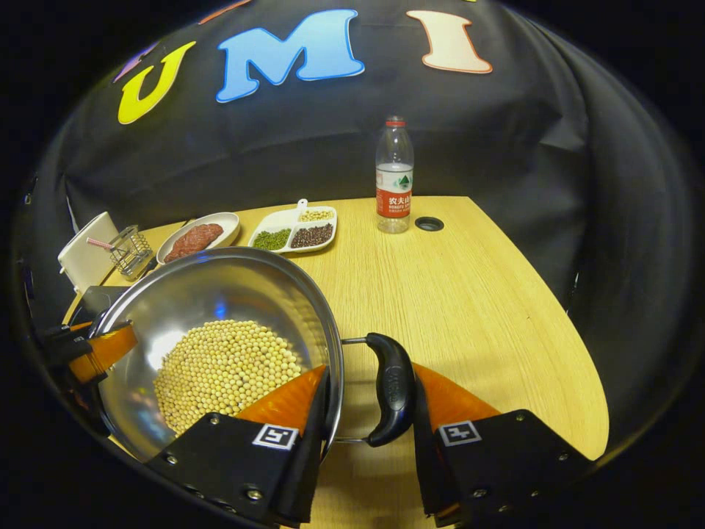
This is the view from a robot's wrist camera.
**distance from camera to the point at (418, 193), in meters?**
Roughly 0.521 meters

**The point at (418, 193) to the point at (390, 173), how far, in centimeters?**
Roughly 21.5 centimeters

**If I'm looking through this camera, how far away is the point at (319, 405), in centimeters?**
Roughly 9.1 centimeters

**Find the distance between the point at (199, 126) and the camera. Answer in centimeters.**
Roughly 39.1 centimeters

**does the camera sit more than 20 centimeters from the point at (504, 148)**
Yes

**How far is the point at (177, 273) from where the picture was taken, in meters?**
Roughly 0.207 meters

